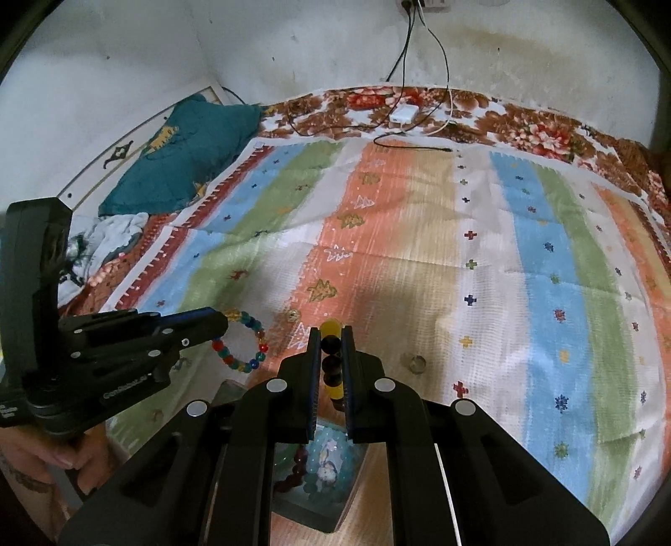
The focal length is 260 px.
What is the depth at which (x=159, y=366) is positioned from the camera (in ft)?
0.32

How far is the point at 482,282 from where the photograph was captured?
296mm

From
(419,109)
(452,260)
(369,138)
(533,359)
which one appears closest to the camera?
(533,359)

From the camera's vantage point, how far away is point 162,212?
0.57m

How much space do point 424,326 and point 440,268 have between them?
3.58 inches

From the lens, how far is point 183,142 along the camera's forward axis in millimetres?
654

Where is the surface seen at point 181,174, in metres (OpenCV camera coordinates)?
(-0.412, -0.270, 0.568)

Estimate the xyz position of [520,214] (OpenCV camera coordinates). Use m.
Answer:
(0.327, -0.107, 0.359)

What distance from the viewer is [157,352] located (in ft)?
0.34

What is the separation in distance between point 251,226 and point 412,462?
466 millimetres

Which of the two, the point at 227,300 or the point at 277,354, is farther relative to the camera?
the point at 227,300

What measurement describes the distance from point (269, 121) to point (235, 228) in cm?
60.0

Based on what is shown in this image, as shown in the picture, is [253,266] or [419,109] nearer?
[253,266]

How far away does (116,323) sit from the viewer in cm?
12.4

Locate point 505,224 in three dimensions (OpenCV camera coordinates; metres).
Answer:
(0.278, -0.083, 0.348)

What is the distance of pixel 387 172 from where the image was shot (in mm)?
496

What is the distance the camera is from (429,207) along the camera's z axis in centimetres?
41.1

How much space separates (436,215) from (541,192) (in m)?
0.28

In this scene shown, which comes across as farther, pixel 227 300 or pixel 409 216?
pixel 409 216

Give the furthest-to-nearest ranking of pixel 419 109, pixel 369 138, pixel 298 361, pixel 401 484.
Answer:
pixel 419 109
pixel 369 138
pixel 298 361
pixel 401 484

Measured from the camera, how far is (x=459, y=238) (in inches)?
13.84

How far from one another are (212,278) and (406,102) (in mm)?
825

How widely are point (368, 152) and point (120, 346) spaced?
0.60 metres
